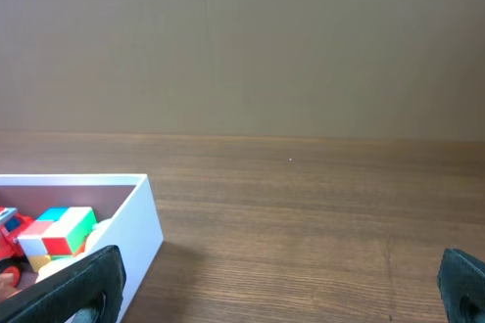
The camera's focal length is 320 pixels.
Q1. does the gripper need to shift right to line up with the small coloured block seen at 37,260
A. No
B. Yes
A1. A. No

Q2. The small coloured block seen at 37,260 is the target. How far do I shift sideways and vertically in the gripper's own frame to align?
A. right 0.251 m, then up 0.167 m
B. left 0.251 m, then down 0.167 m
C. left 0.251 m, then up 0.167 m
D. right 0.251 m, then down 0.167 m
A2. B. left 0.251 m, then down 0.167 m

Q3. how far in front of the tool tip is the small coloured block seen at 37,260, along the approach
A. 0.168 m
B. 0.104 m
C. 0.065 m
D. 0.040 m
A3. A. 0.168 m

